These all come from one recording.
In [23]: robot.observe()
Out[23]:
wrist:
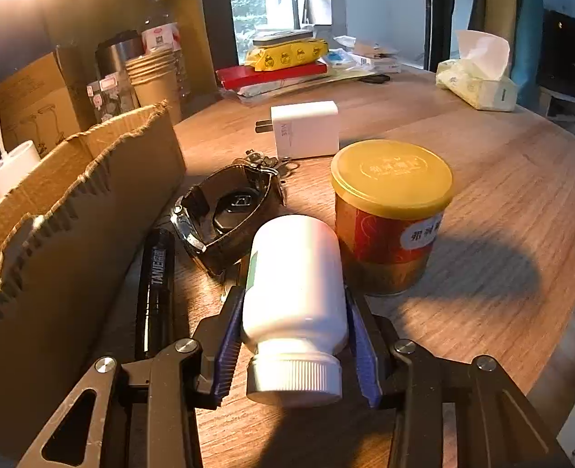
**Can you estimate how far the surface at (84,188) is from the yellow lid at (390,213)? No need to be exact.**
138mm

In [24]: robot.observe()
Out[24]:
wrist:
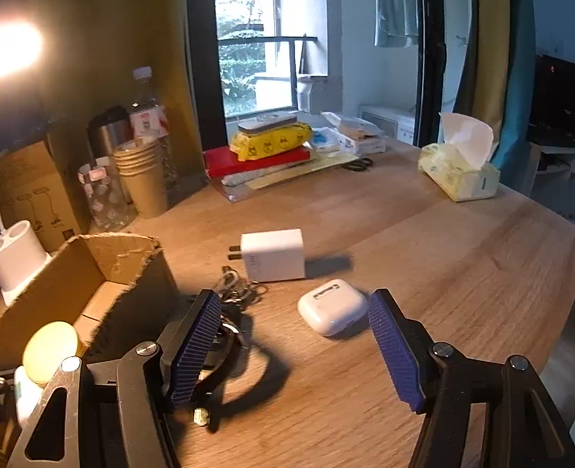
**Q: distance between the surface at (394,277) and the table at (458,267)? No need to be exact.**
76mm

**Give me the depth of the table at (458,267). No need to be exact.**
258mm

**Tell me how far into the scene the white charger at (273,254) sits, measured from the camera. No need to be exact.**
252mm

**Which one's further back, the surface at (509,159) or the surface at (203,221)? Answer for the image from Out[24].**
The surface at (509,159)

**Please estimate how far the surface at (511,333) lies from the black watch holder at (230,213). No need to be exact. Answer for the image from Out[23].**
177mm

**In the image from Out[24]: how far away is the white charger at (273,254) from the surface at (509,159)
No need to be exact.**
936mm

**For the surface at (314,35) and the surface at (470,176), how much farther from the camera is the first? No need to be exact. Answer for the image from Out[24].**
1570mm

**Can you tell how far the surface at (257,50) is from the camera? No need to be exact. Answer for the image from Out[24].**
2075mm

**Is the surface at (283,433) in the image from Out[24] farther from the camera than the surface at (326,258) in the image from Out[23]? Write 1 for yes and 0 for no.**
1

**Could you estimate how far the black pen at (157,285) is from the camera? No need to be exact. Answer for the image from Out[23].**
133mm

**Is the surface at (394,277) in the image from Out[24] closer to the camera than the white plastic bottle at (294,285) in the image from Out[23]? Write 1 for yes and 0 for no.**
0

